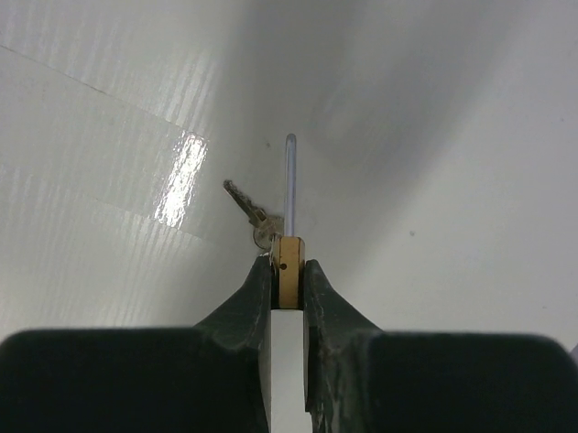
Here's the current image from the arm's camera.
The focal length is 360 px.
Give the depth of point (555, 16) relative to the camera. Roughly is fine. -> about 17 cm
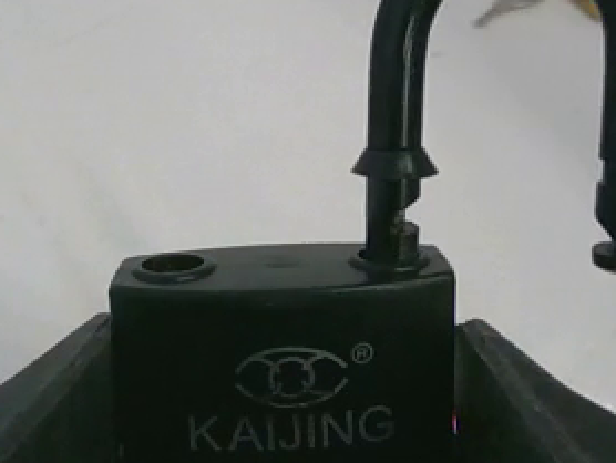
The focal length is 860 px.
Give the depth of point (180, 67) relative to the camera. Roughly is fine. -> about 38 cm
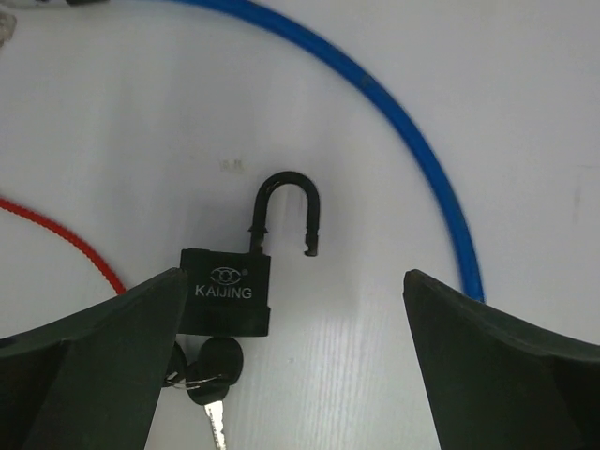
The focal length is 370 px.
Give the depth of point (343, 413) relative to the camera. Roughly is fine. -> about 23 cm
